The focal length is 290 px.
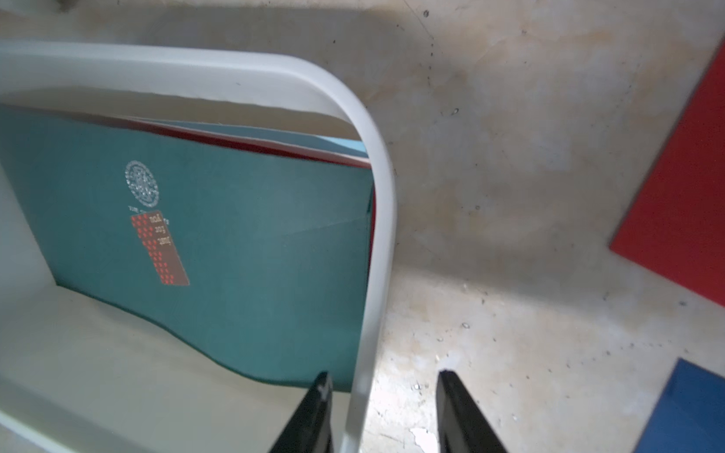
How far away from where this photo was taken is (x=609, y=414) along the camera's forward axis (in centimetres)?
13.0

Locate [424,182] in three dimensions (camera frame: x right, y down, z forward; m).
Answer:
(0.033, -0.022, 0.152)

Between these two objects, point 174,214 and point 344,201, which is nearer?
point 344,201

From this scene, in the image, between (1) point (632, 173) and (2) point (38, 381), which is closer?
(1) point (632, 173)

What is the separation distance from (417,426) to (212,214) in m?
0.143

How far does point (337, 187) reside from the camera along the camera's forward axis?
0.112m

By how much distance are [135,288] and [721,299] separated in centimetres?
28.3

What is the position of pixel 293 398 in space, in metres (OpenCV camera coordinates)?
(-0.034, 0.081, 0.151)

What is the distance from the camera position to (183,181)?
0.136 m

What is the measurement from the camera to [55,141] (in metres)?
0.155

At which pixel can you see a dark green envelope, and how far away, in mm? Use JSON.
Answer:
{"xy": [262, 238], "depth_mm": 130}

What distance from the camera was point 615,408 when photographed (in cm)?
13.0

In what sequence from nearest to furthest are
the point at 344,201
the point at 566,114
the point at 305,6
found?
the point at 344,201
the point at 566,114
the point at 305,6

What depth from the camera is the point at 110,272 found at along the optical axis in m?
0.172

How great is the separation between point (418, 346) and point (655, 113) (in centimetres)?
14.9

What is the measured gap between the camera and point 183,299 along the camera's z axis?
0.518 feet

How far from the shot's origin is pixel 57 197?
0.167m

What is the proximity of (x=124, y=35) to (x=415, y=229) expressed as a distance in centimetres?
23.6
